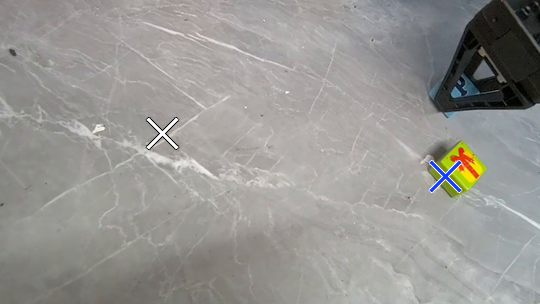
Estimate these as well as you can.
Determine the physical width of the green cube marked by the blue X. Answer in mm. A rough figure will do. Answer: 34 mm
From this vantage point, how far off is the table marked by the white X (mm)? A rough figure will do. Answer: 226 mm
